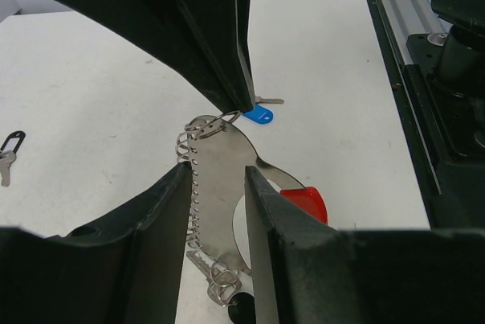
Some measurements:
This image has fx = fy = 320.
Q: After rotating the picture half a turn, is the blue-tagged key located at x=261, y=115 on the right or left of the small metal key located at x=2, y=162?
(1) right
(2) left
A: 2
Q: After rotating the photo 90 degrees clockwise, is the blue-tagged key located at x=261, y=115 lower or higher than the small metal key located at x=2, y=162?
(1) higher
(2) lower
A: 2
